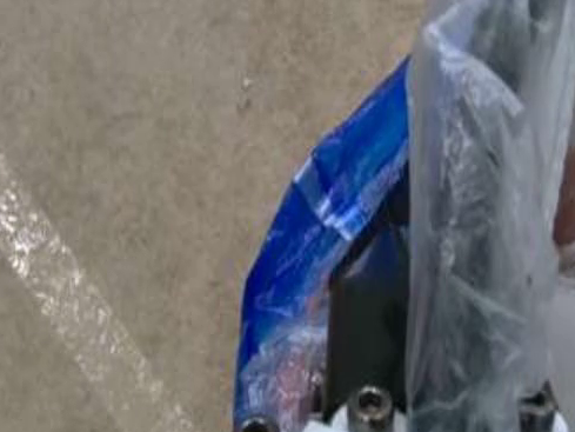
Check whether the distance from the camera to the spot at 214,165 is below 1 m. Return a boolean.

True

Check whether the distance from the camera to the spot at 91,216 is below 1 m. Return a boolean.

True

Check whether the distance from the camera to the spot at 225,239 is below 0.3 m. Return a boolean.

False

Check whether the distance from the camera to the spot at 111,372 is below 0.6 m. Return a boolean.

True

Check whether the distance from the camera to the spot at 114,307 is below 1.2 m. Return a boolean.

True

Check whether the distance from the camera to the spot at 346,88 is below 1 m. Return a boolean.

True

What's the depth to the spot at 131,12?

0.656 m

